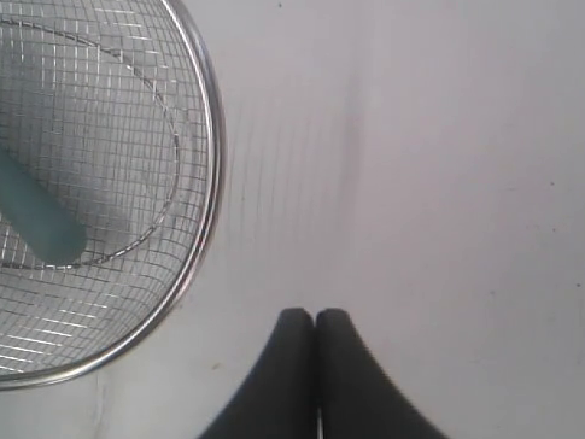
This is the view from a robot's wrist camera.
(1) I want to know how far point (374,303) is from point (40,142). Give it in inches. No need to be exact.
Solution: 7
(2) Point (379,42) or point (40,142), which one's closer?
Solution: point (379,42)
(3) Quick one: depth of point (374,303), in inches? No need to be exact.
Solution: 10
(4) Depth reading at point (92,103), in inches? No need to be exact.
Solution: 12
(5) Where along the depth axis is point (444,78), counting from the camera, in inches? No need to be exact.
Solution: 10
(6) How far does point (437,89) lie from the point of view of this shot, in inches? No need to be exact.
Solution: 10
